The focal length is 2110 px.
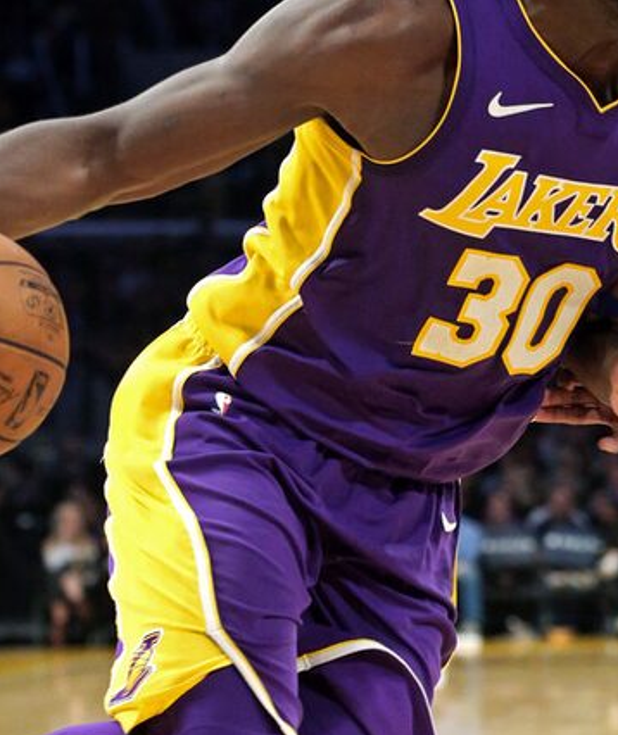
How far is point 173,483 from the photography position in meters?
2.97

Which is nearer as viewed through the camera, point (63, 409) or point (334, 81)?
point (334, 81)

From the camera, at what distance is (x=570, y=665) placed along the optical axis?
552 inches

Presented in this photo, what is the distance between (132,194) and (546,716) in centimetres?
793

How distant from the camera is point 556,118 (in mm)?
3002

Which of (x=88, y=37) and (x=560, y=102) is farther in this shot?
(x=88, y=37)

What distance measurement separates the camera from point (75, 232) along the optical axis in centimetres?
2184

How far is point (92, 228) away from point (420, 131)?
1886cm

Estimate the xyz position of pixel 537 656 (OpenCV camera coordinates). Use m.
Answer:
(1.64, 2.08, 15.02)

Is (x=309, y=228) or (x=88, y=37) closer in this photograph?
(x=309, y=228)

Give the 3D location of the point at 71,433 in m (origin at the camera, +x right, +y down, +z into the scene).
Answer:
(-2.21, 0.62, 19.76)

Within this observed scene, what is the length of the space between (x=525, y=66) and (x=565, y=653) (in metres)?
12.7

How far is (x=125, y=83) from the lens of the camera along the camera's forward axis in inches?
883

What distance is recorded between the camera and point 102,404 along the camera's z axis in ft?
65.1

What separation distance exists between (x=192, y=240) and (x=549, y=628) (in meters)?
6.55

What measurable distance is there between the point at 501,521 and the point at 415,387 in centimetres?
1401

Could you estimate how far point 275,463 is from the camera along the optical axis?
3012 mm

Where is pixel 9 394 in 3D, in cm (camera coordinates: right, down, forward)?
(-40, 4, 286)

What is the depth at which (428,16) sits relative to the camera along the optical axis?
2.93 m

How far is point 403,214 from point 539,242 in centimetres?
21

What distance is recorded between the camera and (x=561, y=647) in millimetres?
15923
